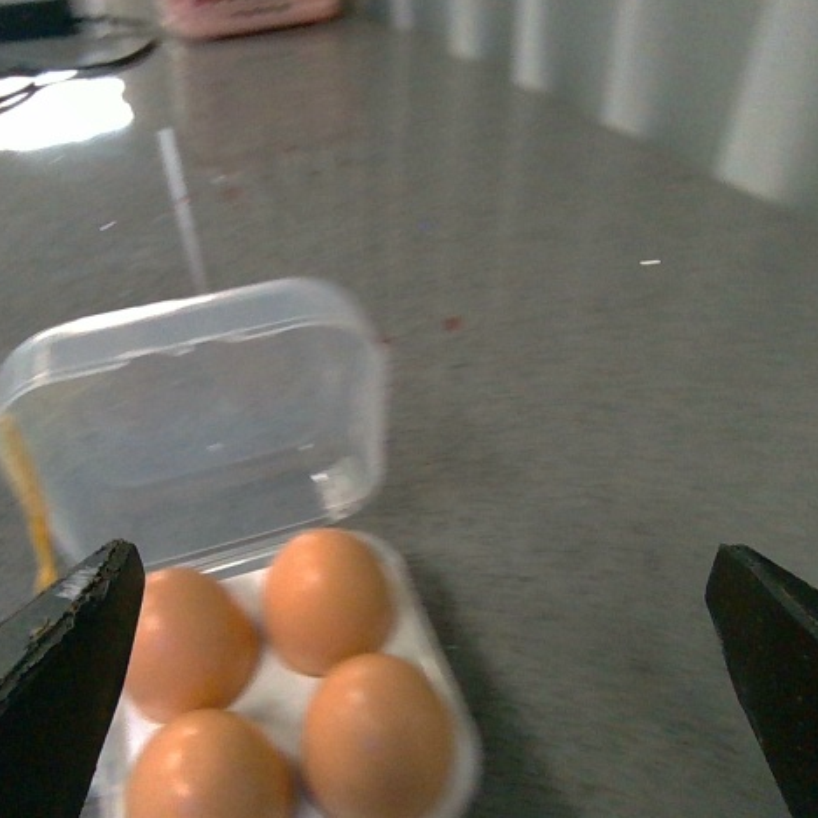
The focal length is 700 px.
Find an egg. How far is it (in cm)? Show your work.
Position in the image: (374, 734)
Edge pixels: (303, 734), (455, 734)
Span in the image = 455 - 303 = 152 px
Actual span ~ 3.9 cm
Distance = focal length * actual span / span in the image = 700 * 3.9 / 152 = 18.0 cm
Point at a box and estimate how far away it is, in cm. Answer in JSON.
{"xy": [436, 675], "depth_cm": 19.5}
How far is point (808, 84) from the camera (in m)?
0.45
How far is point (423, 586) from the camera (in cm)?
26.5
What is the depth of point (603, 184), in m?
0.53
